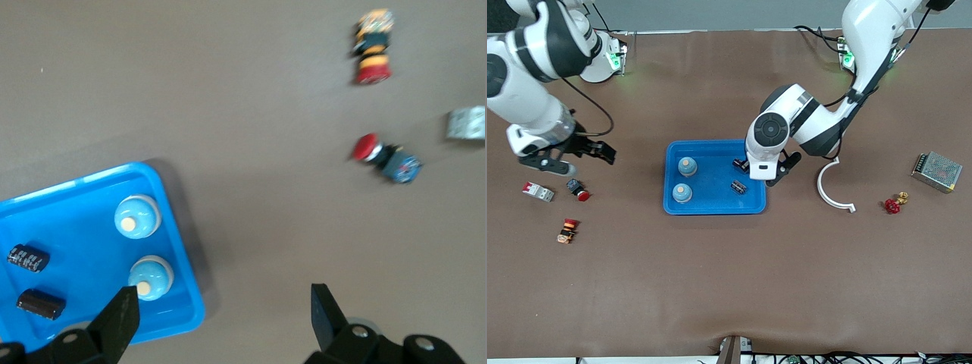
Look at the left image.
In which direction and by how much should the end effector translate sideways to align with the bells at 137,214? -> left: 132 mm
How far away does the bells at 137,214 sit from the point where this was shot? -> 398 mm
